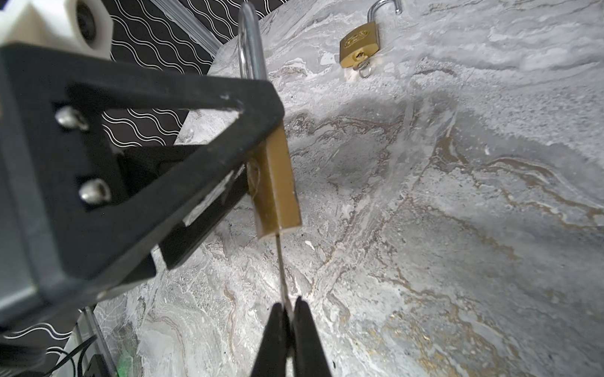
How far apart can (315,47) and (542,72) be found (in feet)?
0.930

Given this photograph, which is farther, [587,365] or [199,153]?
[587,365]

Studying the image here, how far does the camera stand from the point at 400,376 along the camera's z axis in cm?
16.9

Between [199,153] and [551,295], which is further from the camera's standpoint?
[551,295]

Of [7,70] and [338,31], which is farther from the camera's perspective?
[338,31]

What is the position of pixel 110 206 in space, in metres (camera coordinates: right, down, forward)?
(-0.049, 0.004, 0.062)

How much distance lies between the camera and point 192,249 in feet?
0.442

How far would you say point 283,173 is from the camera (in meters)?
0.093

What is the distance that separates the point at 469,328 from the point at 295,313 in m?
0.129

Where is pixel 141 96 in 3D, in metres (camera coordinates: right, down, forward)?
(-0.051, -0.028, 0.076)

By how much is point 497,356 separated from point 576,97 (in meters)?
0.157

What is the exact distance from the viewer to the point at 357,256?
0.707 ft

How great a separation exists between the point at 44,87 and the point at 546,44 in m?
0.285

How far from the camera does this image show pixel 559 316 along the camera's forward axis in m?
0.138

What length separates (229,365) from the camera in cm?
25.6

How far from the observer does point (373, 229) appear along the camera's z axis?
216mm

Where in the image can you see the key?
(280, 262)

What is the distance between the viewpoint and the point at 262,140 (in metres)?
0.090
